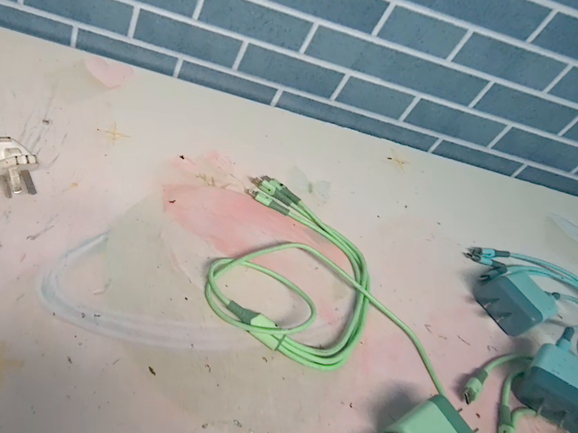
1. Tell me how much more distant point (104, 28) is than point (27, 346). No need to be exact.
roughly 9 inches
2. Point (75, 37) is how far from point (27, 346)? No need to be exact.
roughly 14 inches
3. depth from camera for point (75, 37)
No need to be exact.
roughly 19 inches
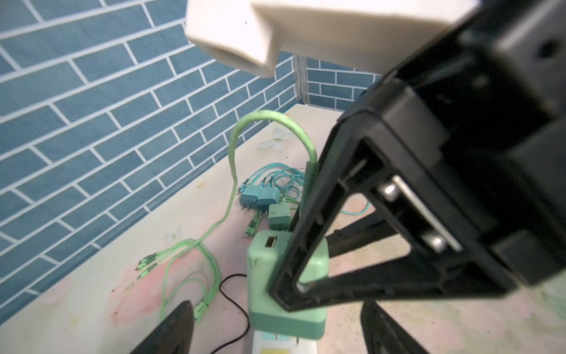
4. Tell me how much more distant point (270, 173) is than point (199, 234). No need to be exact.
roughly 3 inches
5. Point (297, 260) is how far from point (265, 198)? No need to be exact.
roughly 13 inches
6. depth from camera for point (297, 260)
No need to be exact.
roughly 3 inches
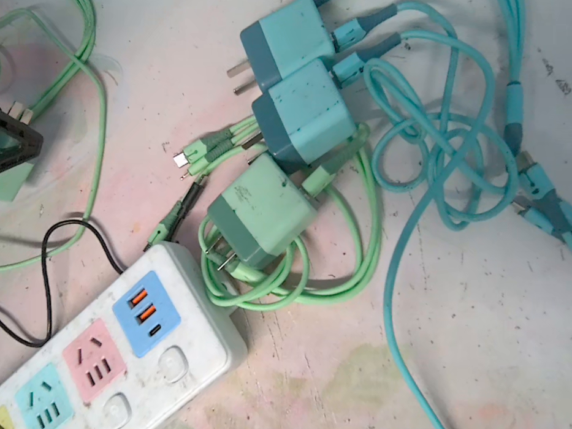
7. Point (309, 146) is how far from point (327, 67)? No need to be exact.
roughly 2 inches
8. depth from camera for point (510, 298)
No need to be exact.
roughly 8 inches
